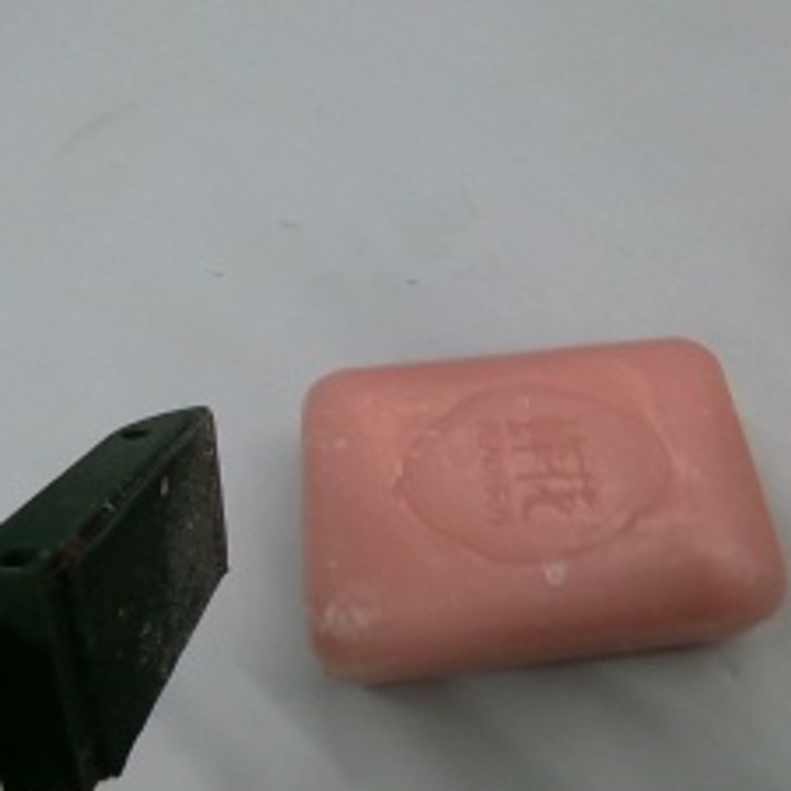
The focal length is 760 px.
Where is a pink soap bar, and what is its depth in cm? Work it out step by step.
Position in the image: (540, 530)
Edge pixels: (307, 531), (757, 486)
Size in the image = √((757 - 307)² + (531 - 486)²) = 452 px
Real size ≈ 7.3 cm
Depth = focal length · real size / size in the image = 760 · 7.3 / 452 = 12.3 cm
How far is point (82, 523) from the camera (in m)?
0.067
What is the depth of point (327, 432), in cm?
12.8
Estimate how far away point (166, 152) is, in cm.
20.6
